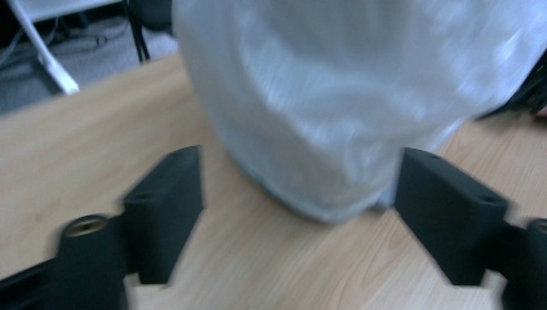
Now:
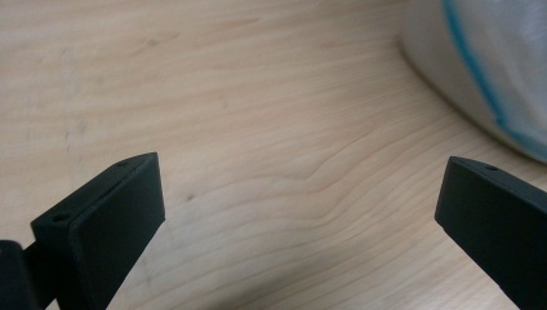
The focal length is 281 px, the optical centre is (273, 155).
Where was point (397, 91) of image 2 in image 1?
[234, 193]
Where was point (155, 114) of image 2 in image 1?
hidden
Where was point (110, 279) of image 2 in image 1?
on the gripper
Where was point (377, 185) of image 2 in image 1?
[225, 273]
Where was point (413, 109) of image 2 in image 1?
[246, 204]
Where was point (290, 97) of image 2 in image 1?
hidden
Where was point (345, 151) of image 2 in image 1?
[202, 255]
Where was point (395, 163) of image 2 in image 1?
[236, 251]
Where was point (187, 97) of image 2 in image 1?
hidden
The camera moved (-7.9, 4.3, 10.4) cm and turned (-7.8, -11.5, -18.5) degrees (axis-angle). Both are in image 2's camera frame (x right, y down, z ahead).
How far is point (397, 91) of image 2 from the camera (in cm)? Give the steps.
In image 1: (234, 193)
Lens distortion: small
Corrected for the turn = (234, 193) rotated by (7.8, 11.5, 18.5) degrees = (286, 150)
Parallax in x = 286 − 397 = -111 px
Pixels from centre = 286 − 273 = 13 px
Depth = (focal length × move right − pixels from centre × move ahead) ÷ parallax = (281 × (-7.9) − 13 × 10.4) ÷ (-111) = (-2219.9 − 135.2) ÷ (-111) = -2355.1 ÷ (-111) = 21.2 cm
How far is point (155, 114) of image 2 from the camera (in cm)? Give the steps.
In image 1: hidden, so can't triangulate
Estimated depth ≈ 18.6 cm
